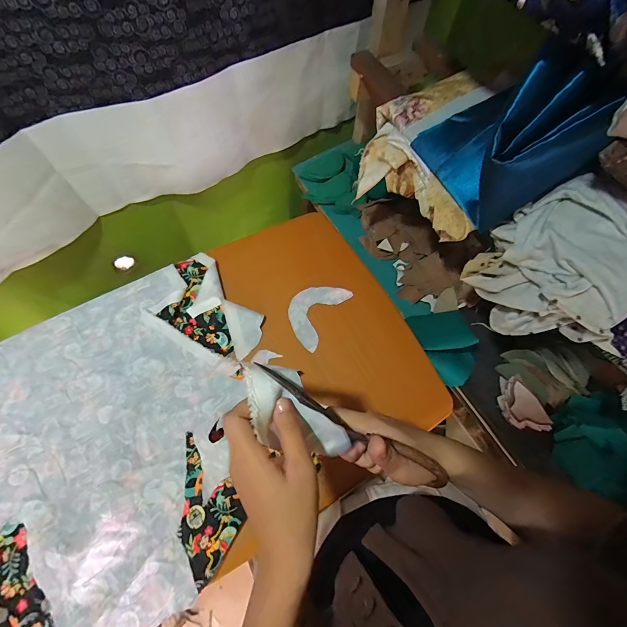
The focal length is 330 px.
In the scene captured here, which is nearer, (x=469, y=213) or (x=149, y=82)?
(x=469, y=213)

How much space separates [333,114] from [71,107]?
55.8 cm

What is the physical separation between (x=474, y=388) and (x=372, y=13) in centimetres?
75.2

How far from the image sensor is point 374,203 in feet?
2.57

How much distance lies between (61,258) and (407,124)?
0.82 meters

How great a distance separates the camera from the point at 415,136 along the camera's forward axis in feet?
1.64

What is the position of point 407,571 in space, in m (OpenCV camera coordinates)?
(0.071, 0.194, 0.252)

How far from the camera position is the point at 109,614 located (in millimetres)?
423

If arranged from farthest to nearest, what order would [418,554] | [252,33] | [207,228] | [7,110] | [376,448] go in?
[207,228]
[252,33]
[7,110]
[418,554]
[376,448]

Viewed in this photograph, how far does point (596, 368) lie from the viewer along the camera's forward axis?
2.039 feet

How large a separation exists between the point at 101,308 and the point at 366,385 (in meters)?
0.48

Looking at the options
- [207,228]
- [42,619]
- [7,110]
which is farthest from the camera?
[207,228]

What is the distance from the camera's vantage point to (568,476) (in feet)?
1.96

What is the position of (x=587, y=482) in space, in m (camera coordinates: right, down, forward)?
(0.484, 0.299, 0.591)

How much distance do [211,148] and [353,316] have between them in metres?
0.47

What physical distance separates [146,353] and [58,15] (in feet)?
1.58

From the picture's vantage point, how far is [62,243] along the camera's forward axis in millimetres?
751

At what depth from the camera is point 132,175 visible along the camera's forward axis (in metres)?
0.70

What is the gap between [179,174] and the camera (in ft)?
2.38

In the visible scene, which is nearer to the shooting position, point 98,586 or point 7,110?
point 98,586

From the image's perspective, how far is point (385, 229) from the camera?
764 mm

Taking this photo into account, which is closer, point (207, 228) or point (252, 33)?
point (252, 33)

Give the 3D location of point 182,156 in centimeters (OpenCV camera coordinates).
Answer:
(-26.9, -32.1, 68.5)
